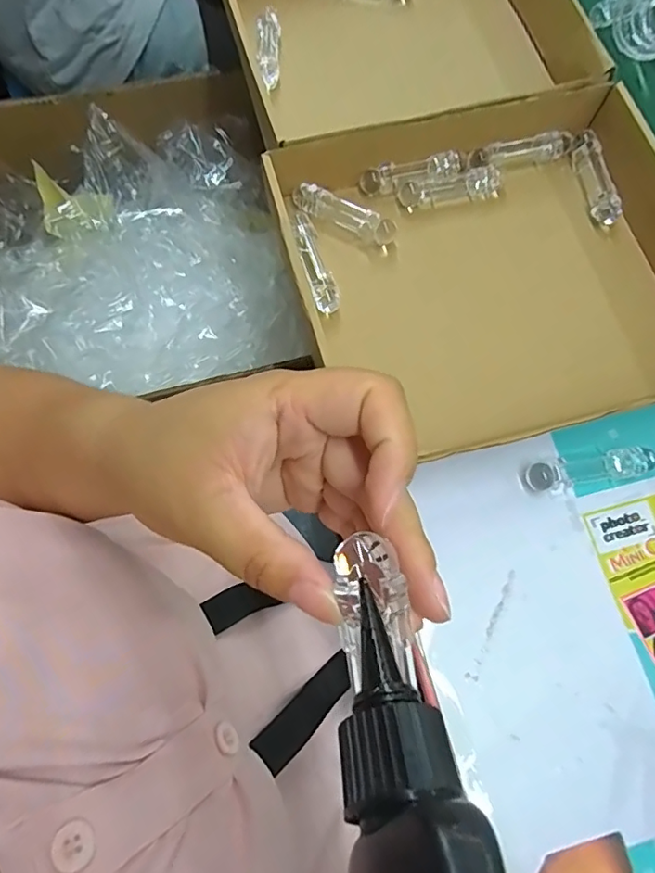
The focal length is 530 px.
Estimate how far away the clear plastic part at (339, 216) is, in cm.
45.6
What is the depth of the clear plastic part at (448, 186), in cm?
47.1
